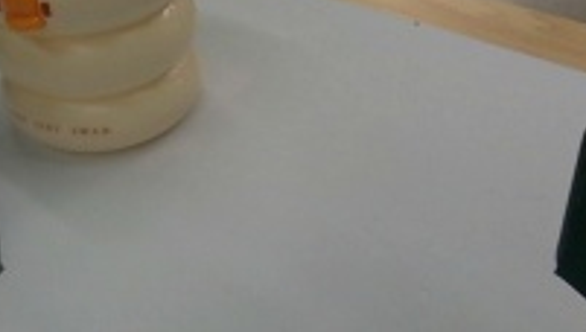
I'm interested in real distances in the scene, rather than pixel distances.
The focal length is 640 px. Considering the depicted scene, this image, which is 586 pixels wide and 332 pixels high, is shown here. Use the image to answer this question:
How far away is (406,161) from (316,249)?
0.072 meters

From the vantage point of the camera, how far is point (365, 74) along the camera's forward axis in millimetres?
367

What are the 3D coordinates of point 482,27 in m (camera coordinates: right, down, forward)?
(0.130, -0.096, 0.451)

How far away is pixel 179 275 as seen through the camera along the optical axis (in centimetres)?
25.3

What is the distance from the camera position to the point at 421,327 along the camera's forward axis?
23.8 centimetres

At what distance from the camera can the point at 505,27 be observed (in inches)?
17.80

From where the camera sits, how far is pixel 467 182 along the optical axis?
29.9 centimetres

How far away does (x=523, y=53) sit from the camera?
42.4cm

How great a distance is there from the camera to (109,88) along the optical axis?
280 mm

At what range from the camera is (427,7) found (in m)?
0.473

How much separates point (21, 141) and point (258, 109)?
0.405ft

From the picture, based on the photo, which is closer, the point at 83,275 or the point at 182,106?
the point at 83,275

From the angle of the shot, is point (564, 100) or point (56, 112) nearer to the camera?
point (56, 112)

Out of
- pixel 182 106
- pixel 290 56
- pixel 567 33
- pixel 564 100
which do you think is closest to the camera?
pixel 182 106

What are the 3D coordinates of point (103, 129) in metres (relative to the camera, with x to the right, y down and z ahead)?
(-0.088, -0.017, 0.289)

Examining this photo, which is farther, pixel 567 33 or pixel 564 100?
pixel 567 33

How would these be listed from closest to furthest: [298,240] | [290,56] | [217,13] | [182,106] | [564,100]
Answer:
[298,240]
[182,106]
[564,100]
[290,56]
[217,13]

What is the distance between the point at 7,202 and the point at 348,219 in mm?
155

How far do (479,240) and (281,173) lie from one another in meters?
0.093

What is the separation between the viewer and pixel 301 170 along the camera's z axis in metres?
0.303

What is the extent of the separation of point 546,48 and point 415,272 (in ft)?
0.794

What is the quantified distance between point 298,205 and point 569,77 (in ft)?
0.609

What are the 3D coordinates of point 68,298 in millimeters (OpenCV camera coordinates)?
(-88, 52, 242)
